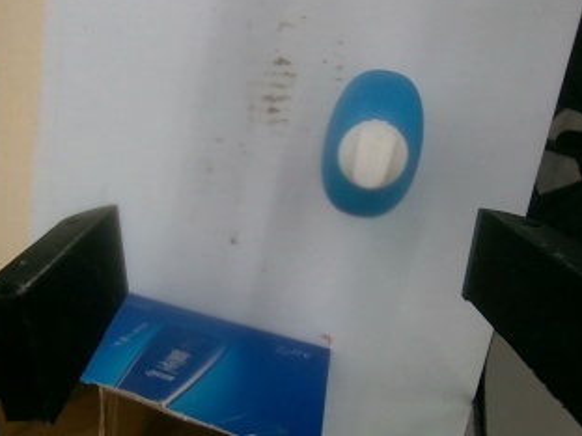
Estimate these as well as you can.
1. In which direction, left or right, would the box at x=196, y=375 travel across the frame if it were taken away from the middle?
left
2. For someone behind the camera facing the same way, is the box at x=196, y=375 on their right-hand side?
no
